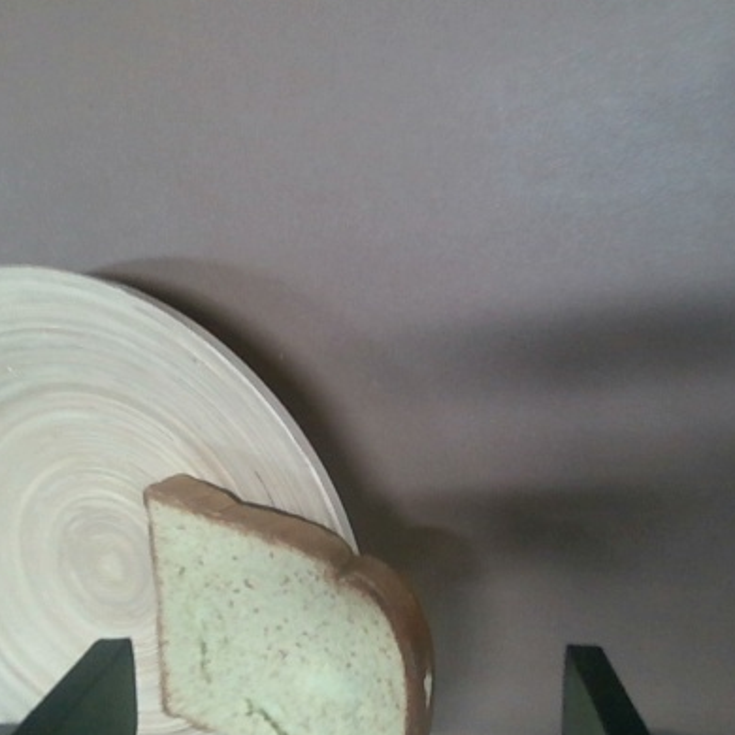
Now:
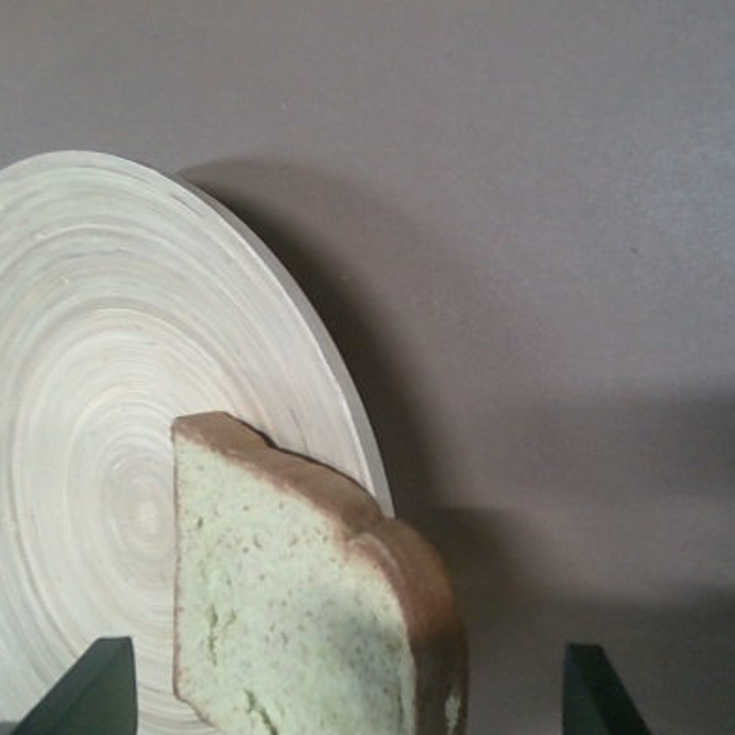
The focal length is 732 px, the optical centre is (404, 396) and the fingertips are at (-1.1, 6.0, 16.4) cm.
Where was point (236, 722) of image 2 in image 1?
[237, 724]
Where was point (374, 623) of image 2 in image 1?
[366, 634]
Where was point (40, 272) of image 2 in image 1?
out of view
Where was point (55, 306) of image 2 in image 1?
out of view
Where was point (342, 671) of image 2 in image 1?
[339, 672]
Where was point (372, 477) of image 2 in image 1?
[340, 524]
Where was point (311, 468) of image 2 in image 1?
[287, 520]
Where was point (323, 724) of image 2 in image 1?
[325, 712]
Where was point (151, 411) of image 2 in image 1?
[108, 477]
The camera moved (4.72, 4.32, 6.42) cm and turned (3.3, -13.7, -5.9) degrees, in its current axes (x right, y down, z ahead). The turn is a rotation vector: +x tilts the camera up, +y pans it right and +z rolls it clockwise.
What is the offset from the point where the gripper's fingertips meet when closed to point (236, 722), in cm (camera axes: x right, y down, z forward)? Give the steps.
Match in image 1: (237, 724)
Lens distortion: small
With the camera's turn undone = (237, 724) rotated by (-3.3, 13.7, 5.9) degrees = (378, 755)
Parallax in x = 378 − 236 = 142 px
Pixels from centre = 378 − 404 = -26 px
Depth = (focal length × move right − pixels from centre × move ahead) / parallax = (732 × 4.72 − (-26) × 6.42) / 142 = (3455.04 − (-166.92)) / 142 = 3621.96 / 142 = 25.5 cm
Right of the camera = (x − centre x) × depth / focal length = (236 − 404) × 25.5 / 732 = -5.9 cm
Down from the camera = (y − centre y) × depth / focal length = (722 − 396) × 25.5 / 732 = 11.4 cm
From the fingertips = (right, down, depth) − fingertips = (-5.9, 11.4, 25.5) − (-1.1, 6.0, 16.4) = (-4.8, 5.4, 9.1) cm
Between the fingers? no
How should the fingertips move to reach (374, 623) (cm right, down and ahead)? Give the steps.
Match in image 1: (366, 634)
Lens distortion: small
With the camera's turn undone = (366, 634) rotated by (-3.3, 13.7, 5.9) degrees = (516, 689)
Parallax in x = 516 − 374 = 142 px
Pixels from centre = 516 − 404 = 112 px
Depth = (focal length × move right − pixels from centre × move ahead) / parallax = (732 × 4.72 − 112 × 6.42) / 142 = (3455.04 − 719.04) / 142 = 2736 / 142 = 19.3 cm
Right of the camera = (x − centre x) × depth / focal length = (374 − 404) × 19.3 / 732 = -0.8 cm
Down from the camera = (y − centre y) × depth / focal length = (623 − 396) × 19.3 / 732 = 6.0 cm
From the fingertips = (right, down, depth) − fingertips = (-0.8, 6.0, 19.3) − (-1.1, 6.0, 16.4) = (0.3, 0.0, 2.9) cm
Between the fingers? no
